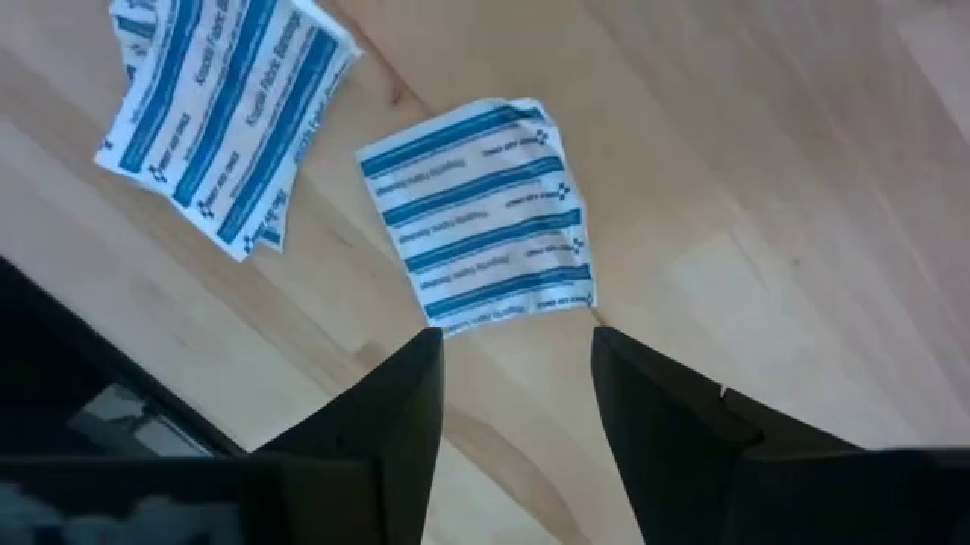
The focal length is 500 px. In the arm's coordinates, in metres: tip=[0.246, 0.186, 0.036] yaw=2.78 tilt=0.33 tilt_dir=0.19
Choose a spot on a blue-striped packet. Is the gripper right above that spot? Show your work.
Blue-striped packet: at (479, 211)
Going straight down, the gripper lands at: (559, 264)
Gap right in the picture ~ -0.025 m
Gap up in the picture ~ 0.014 m
Picture right, in the arm's axes = (cos(yaw), sin(yaw)) = (cos(2.78), sin(2.78)) = (-0.935, 0.354)
Picture up, in the arm's axes = (-sin(yaw), cos(yaw)) = (-0.354, -0.935)
Move = gap right * picture right + gap up * picture up = -0.025 * (-0.935, 0.354) + 0.014 * (-0.354, -0.935) = (0.018, -0.022) m
Goal = tip + move = (0.246, 0.186) + (0.018, -0.022) = (0.264, 0.164) m
Distance to move = sqrt(0.018**2 + (-0.022)**2) = 0.028 m
Lined up (within 0.02 m)? 0.028 >= 0.02, so no
